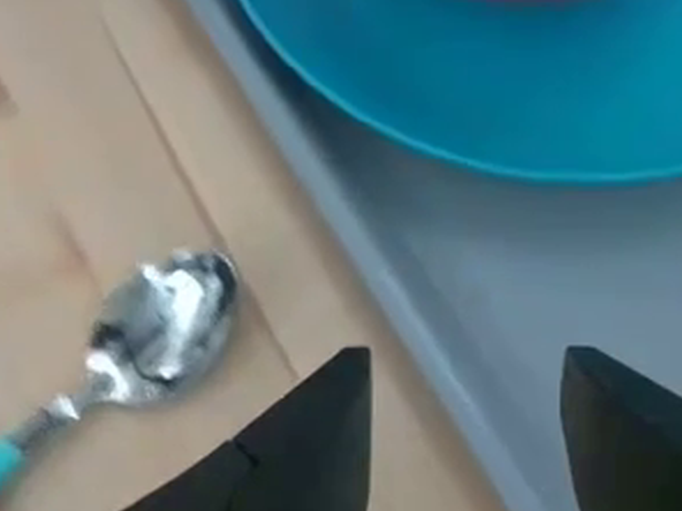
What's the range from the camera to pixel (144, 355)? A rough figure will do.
235 mm

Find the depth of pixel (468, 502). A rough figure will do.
226 mm

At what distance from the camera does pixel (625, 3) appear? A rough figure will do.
273 mm

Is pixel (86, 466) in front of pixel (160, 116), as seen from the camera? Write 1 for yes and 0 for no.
1

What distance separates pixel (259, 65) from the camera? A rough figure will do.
256 mm

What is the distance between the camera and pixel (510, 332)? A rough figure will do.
241 mm

